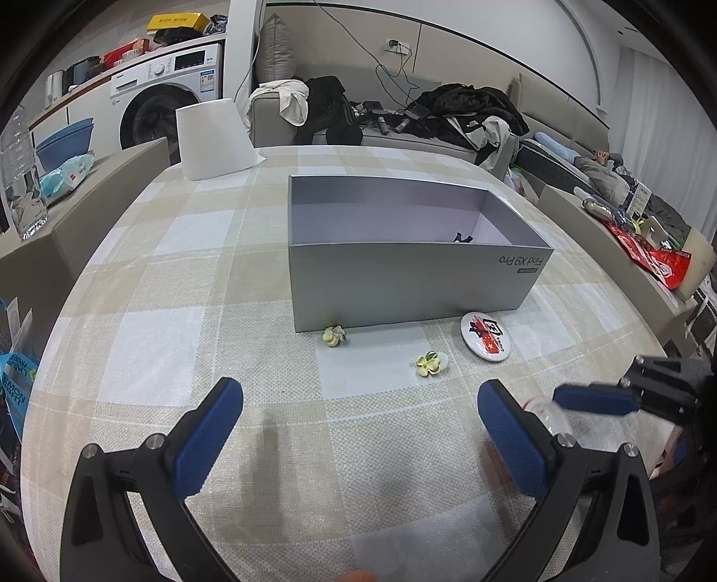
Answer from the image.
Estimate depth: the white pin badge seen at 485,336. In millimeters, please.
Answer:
172 millimeters
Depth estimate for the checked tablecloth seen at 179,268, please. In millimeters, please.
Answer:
194 millimeters
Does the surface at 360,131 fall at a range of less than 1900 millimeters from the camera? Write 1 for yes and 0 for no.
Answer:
1
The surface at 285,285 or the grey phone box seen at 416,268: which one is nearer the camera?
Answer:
the grey phone box seen at 416,268
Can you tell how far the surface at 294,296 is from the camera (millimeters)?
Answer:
143 millimeters
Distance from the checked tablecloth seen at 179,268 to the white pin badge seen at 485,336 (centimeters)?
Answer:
24.2 centimeters
